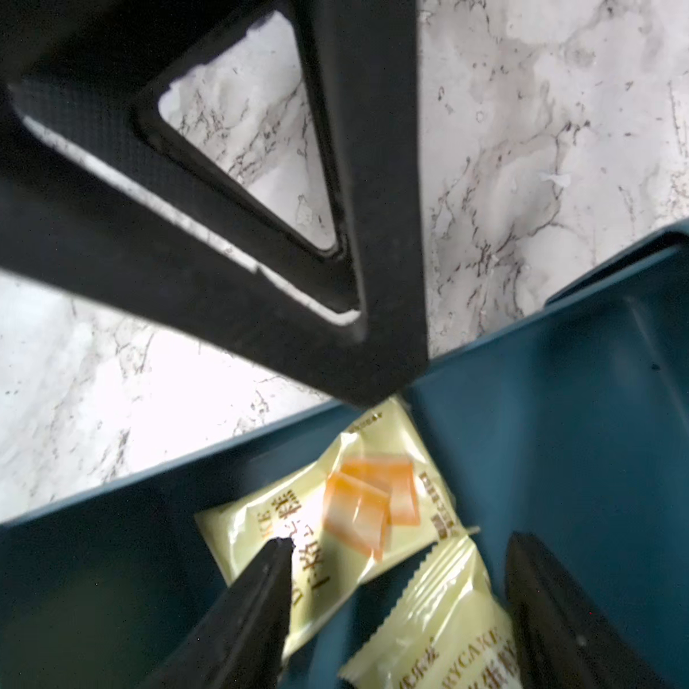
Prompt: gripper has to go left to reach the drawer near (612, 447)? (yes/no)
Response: no

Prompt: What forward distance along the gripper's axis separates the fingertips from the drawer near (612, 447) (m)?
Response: Still 0.058 m.

